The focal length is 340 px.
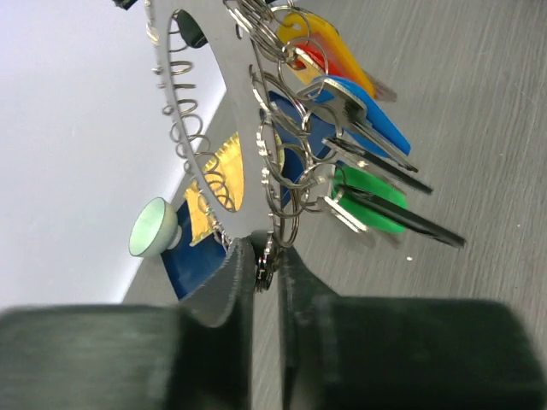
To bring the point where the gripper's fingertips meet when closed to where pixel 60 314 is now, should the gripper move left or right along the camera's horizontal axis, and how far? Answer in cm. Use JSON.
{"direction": "left", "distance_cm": 1.8}

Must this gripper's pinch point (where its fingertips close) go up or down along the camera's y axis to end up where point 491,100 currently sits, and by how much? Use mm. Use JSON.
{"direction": "up", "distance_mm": 131}

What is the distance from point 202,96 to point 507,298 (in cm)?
68.3

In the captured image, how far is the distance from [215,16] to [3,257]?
24.67 inches

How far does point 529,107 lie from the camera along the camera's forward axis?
0.324m

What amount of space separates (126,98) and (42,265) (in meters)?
0.342

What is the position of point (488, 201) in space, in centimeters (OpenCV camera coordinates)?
(20.0, -0.5, 31.1)

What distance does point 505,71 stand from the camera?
35.6cm

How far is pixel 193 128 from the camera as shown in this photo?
0.745m

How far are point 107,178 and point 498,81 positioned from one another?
0.634 meters

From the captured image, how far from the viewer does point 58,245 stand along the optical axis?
0.596 metres

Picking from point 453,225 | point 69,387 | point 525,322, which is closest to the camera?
point 69,387

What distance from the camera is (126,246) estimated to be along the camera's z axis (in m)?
0.679

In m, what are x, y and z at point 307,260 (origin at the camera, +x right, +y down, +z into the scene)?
(0.041, 0.066, 0.414)

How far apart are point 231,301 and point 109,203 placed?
25.46 inches

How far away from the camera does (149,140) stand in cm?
68.8

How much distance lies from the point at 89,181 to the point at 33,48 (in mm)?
231

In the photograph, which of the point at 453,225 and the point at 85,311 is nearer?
the point at 85,311

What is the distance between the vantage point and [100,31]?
605 millimetres

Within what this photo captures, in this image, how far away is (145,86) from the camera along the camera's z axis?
67.1 centimetres

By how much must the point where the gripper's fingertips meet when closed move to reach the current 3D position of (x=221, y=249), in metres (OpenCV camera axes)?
(-0.078, 0.049, 0.373)

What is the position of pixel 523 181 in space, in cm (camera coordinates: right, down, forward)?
(22.5, -2.3, 29.9)

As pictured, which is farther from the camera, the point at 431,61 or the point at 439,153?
the point at 431,61

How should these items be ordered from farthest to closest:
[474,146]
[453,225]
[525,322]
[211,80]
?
[211,80], [474,146], [453,225], [525,322]

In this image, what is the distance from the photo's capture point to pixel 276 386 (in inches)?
14.38

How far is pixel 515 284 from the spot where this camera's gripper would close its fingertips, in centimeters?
23.8
